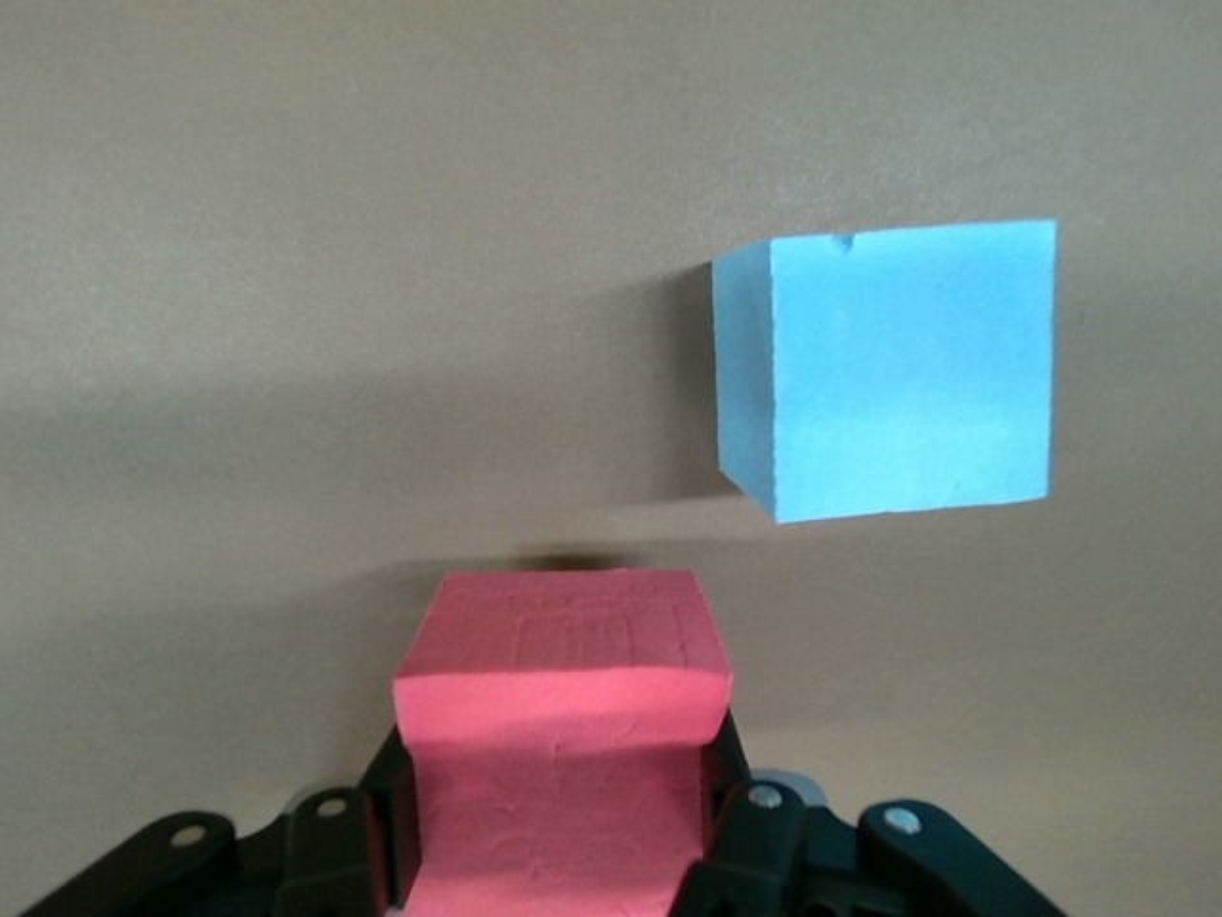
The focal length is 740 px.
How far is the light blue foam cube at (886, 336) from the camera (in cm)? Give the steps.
Real size ≈ 5.9 cm
Opposite edges: (880, 231), (897, 512)
Size in pixels = √((897 - 880)² + (512 - 231)²) = 282 px
Depth = focal length × real size / size in pixels = 740 × 5.9 / 282 = 15.5 cm
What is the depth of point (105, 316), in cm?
19.5
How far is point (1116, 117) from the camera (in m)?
0.20
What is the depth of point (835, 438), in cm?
15.6
